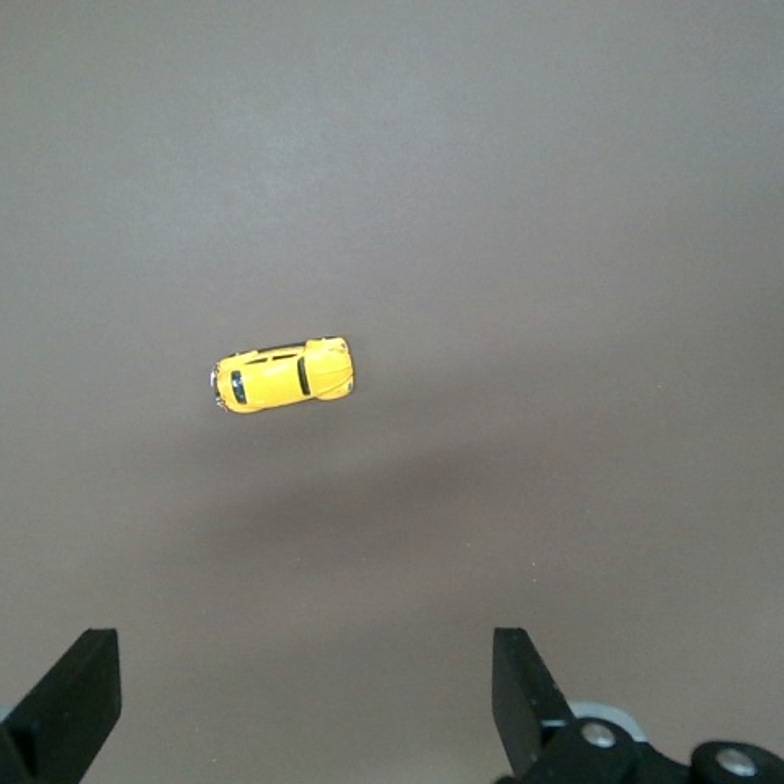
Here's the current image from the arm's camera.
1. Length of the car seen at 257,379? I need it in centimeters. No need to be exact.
11 centimetres
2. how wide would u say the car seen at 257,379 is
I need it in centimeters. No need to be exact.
5 centimetres
